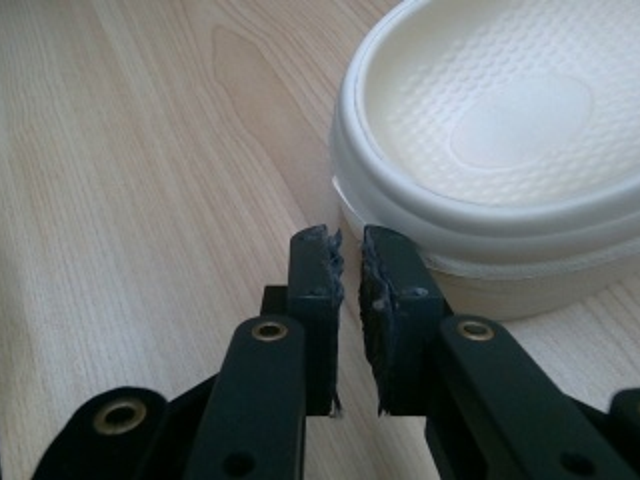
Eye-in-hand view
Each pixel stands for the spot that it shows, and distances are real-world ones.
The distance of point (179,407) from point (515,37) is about 17 centimetres.
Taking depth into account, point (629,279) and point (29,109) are 24 centimetres apart.
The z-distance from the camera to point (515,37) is 16 centimetres.
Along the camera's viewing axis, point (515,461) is 5 centimetres out.
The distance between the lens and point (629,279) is 12 centimetres.
